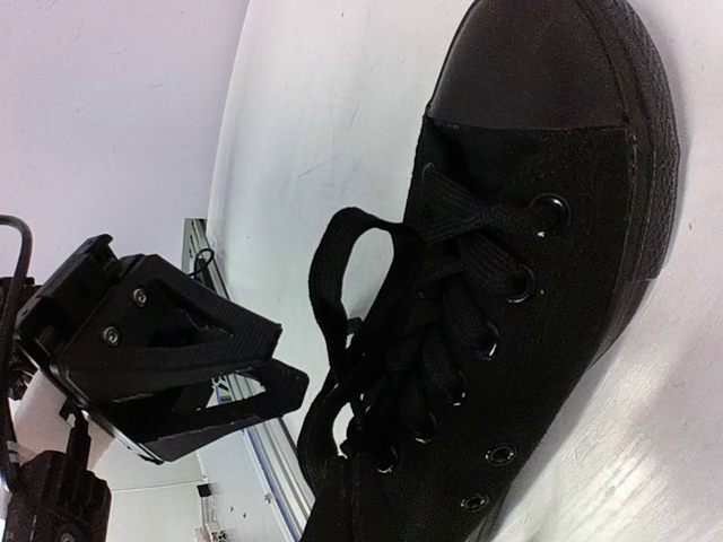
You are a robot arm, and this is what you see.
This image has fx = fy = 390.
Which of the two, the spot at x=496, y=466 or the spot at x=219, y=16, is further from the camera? The spot at x=219, y=16
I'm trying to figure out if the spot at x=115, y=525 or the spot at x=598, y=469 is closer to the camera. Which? The spot at x=598, y=469
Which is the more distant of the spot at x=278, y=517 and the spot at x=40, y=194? The spot at x=40, y=194
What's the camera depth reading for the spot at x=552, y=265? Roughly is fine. ~0.08 m
